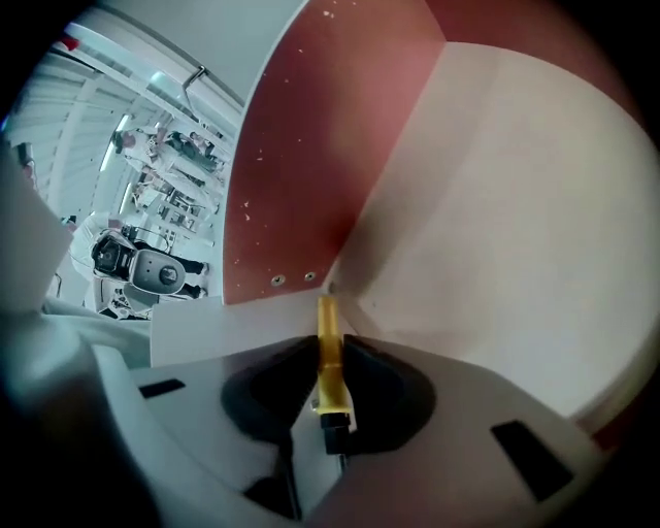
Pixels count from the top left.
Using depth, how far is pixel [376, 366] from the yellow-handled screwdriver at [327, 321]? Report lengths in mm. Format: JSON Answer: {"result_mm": 49}
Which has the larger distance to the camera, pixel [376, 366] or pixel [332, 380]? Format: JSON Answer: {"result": "pixel [332, 380]"}
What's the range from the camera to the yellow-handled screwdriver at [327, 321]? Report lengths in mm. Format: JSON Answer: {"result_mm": 110}
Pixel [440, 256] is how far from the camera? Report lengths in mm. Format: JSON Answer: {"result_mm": 95}
